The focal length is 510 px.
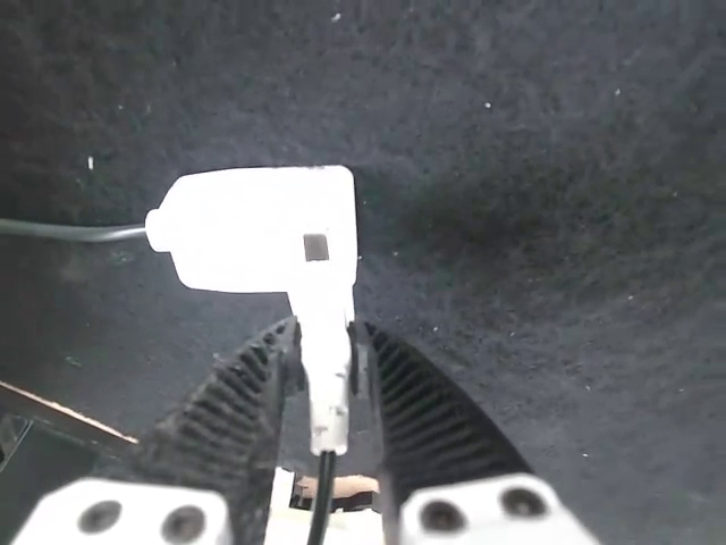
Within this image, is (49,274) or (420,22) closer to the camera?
(420,22)

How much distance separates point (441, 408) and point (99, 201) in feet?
0.366

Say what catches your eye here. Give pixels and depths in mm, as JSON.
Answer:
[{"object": "white two-prong plug", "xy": [326, 380], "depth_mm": 122}, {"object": "white outlet socket", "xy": [255, 227], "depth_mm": 124}]

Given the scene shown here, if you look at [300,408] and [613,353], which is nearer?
[613,353]

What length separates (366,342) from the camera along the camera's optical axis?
0.405 ft

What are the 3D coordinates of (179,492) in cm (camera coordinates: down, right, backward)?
(3.4, -2.6, -7.7)

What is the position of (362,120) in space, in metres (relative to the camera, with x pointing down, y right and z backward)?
(-0.035, 0.001, -0.124)

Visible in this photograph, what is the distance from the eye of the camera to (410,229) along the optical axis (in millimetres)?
143

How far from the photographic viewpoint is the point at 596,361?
0.169m

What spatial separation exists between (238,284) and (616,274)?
104mm

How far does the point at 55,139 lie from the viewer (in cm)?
13.6

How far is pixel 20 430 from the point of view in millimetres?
220

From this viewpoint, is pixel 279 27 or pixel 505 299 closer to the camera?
pixel 279 27

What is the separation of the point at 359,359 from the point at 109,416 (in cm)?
14.8

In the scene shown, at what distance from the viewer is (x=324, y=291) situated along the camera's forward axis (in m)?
0.125

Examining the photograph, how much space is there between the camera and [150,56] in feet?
0.392

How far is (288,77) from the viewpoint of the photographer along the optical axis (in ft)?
0.392

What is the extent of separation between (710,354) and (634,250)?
53 mm
